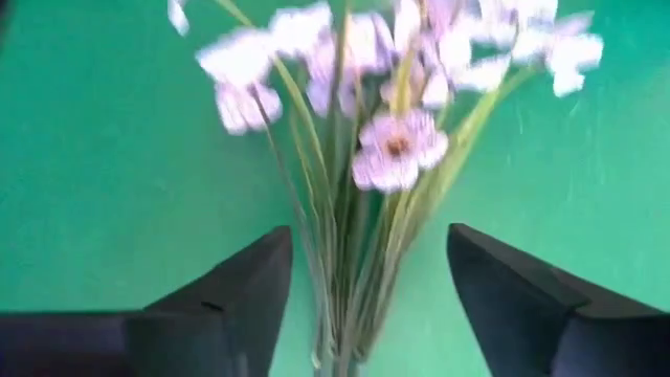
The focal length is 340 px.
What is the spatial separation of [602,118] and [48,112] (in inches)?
11.15

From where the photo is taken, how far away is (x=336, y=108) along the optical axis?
0.157 meters

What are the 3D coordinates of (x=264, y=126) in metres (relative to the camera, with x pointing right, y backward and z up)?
(-0.034, -0.162, 0.030)

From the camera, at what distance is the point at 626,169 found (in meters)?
0.177

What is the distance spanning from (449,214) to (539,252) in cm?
5.0

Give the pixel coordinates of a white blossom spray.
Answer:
(393, 141)

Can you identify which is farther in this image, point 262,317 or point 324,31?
point 324,31

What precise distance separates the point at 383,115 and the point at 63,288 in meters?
0.170

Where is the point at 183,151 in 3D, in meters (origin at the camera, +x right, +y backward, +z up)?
(-0.074, -0.166, 0.018)

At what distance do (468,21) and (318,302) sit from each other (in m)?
0.154

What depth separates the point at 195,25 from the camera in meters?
0.171

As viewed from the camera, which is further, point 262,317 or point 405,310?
point 405,310

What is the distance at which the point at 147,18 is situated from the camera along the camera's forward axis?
0.558ft

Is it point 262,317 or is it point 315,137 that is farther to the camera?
point 315,137

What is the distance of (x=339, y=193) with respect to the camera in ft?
0.503

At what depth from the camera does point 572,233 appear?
0.567ft

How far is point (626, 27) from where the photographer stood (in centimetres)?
18.3

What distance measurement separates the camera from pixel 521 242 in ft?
0.561
